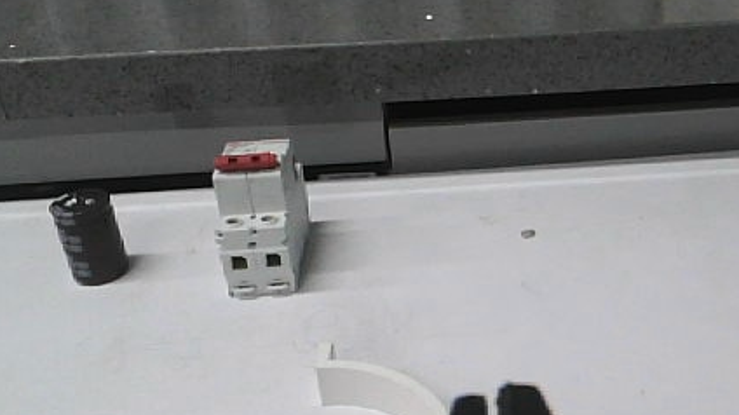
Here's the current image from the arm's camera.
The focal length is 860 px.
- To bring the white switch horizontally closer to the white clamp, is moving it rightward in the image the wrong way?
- no
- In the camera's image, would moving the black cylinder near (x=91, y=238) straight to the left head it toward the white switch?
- no
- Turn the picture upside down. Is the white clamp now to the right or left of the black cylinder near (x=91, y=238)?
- left
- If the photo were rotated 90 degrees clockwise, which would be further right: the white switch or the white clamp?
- the white switch
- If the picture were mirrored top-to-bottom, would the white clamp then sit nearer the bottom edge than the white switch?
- no
